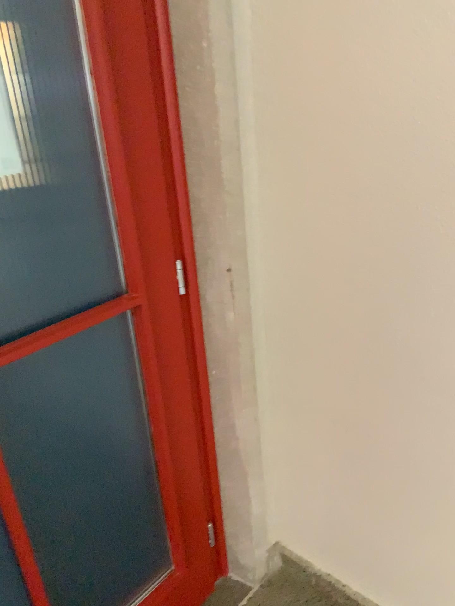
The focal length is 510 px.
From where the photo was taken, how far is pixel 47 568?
1.10m

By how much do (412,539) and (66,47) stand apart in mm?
1408

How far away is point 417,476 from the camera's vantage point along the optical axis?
1239mm

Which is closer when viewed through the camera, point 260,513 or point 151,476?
point 151,476

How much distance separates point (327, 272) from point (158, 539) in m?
0.88

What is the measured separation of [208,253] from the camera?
4.03 feet

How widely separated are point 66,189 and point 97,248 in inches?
5.5

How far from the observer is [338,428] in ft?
4.48

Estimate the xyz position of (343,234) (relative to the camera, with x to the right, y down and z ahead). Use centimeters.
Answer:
(27, -14, 116)

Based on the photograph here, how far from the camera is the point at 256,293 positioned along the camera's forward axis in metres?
1.40

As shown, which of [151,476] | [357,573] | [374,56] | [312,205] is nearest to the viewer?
[374,56]

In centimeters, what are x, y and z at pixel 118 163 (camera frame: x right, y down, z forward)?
(-22, -27, 101)

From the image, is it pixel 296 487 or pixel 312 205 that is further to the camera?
pixel 296 487

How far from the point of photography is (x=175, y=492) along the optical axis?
1.43m

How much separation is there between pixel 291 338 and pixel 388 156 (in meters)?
0.55

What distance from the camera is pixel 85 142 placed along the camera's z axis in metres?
1.03

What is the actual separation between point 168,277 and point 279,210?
318 millimetres

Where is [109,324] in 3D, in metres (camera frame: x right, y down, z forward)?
(-0.27, 0.06, 1.17)

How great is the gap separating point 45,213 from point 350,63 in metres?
0.67

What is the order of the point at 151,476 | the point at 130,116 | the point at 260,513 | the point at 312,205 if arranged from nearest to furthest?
the point at 130,116
the point at 312,205
the point at 151,476
the point at 260,513

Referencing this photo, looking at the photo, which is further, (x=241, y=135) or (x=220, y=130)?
(x=241, y=135)

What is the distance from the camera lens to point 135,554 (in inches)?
53.8

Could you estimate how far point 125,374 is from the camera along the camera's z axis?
4.04ft
